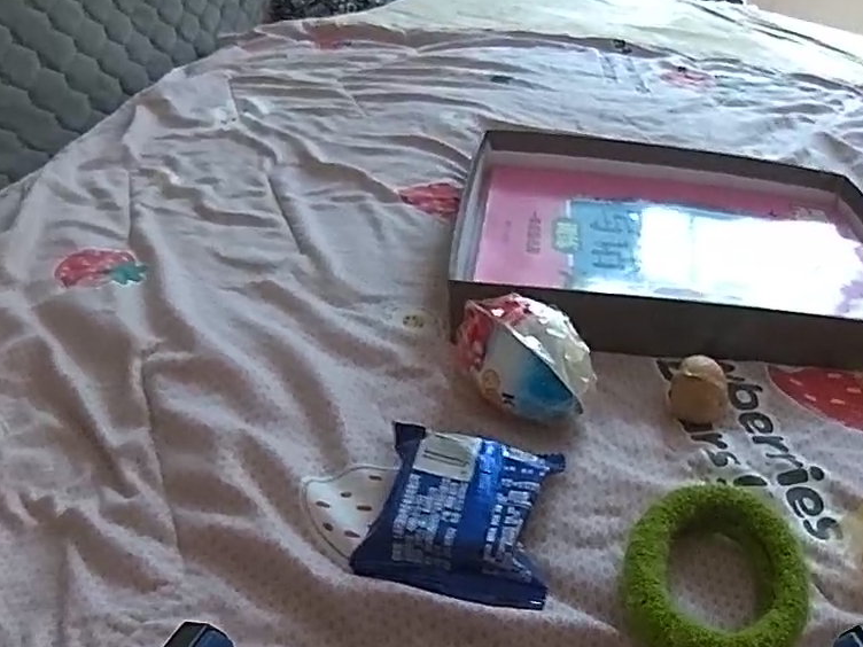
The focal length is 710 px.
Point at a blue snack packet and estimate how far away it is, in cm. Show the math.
Pixel: (464, 495)
Opposite edges: (444, 594), (478, 437)
Apparent span = √((478 − 444)² + (594 − 437)²) = 161 px
Real span ≈ 6.1 cm
Depth = focal length × real span ÷ apparent span = 710 × 6.1 ÷ 161 = 26.9 cm
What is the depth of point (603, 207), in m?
0.498
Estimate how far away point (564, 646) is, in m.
0.230
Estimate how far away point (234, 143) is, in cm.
54.5
